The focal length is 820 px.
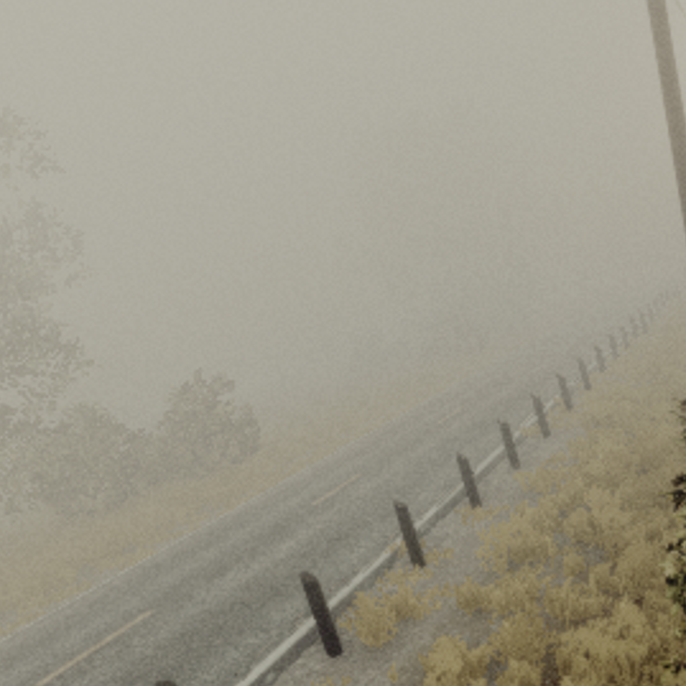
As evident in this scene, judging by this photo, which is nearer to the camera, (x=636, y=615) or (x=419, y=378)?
(x=636, y=615)

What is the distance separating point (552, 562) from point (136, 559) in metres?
11.3

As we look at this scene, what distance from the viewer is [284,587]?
12295mm

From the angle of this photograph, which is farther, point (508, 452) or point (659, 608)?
point (508, 452)

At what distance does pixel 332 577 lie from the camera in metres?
12.1

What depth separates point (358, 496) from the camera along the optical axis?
1720cm

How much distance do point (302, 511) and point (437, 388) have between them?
1912cm

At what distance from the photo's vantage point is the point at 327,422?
32.5m

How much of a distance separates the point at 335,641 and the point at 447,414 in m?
16.4

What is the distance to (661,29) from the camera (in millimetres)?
11209

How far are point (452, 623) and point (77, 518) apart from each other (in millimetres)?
20072

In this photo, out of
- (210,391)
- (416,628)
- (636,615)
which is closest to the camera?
(636,615)

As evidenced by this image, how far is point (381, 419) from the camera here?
103 feet

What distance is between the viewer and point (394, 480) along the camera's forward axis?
17.7 meters

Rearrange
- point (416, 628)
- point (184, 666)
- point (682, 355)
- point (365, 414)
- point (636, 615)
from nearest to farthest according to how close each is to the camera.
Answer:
1. point (636, 615)
2. point (416, 628)
3. point (184, 666)
4. point (682, 355)
5. point (365, 414)

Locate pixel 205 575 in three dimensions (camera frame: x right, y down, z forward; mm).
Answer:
(-2316, 4119, 14500)

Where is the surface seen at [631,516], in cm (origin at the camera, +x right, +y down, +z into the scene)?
(393, 237, 1043)

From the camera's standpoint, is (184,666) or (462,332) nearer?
(184,666)

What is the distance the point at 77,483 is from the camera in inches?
1121
